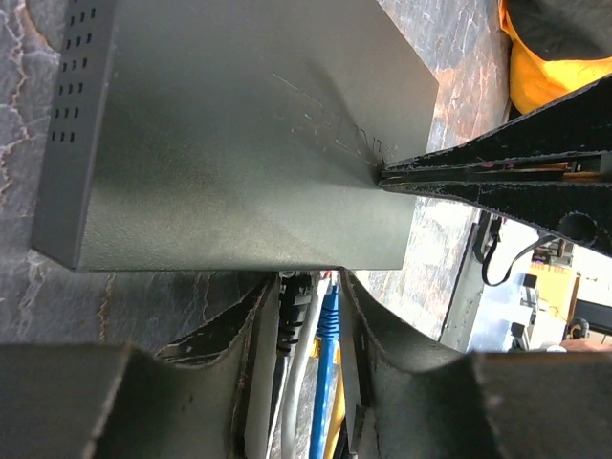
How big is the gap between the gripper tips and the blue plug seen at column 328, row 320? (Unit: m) 0.028
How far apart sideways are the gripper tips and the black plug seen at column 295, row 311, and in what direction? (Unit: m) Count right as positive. -0.005
